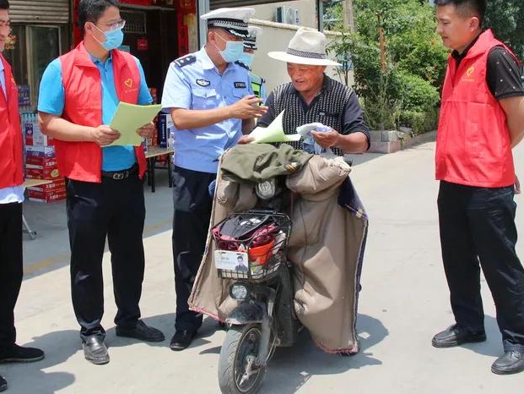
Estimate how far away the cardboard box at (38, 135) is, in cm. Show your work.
Endpoints: (24, 139), (52, 139)
True size ≈ 33.6 cm
Size in the image = 52 - 24 = 28 px
Focal length ≈ 650 px
Distance = focal length * true size / size in the image = 650 * 33.6 / 28 = 780.0 cm
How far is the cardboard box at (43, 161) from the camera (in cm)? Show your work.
Endpoints: (25, 160), (56, 161)
True size ≈ 36.5 cm
Size in the image = sqrt((56 - 25)^2 + (161 - 160)^2) = 31 px
Distance = focal length * true size / size in the image = 650 * 36.5 / 31 = 765.3 cm
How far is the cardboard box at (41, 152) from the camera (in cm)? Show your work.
Endpoints: (24, 151), (54, 152)
True size ≈ 35.4 cm
Size in the image = sqrt((54 - 24)^2 + (152 - 151)^2) = 30 px
Distance = focal length * true size / size in the image = 650 * 35.4 / 30 = 767.0 cm
